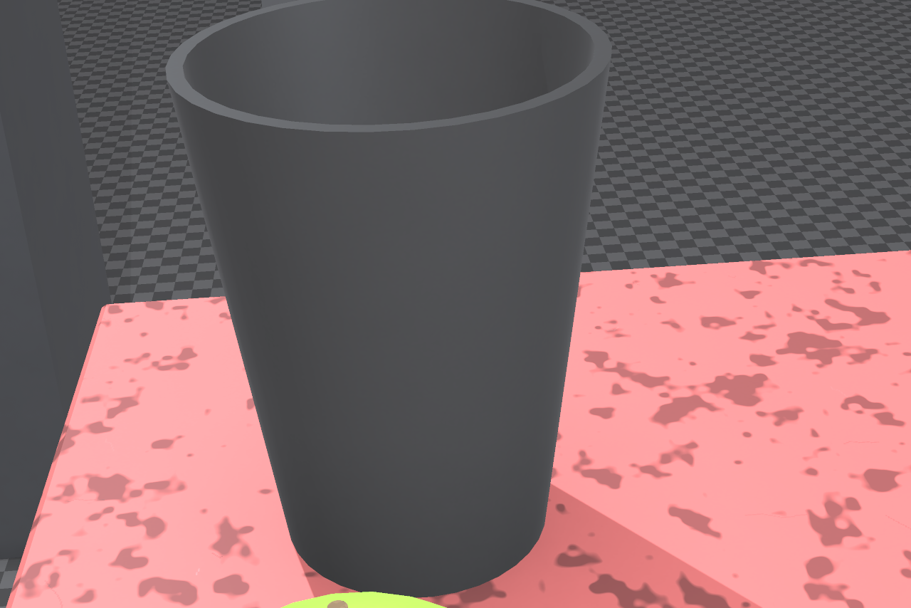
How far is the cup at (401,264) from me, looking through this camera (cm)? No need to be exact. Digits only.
22
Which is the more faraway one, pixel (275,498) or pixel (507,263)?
pixel (275,498)
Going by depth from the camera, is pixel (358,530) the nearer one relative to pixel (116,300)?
yes
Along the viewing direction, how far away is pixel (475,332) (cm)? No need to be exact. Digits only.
23
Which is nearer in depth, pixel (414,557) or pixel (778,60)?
pixel (414,557)
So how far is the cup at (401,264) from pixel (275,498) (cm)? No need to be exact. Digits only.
10
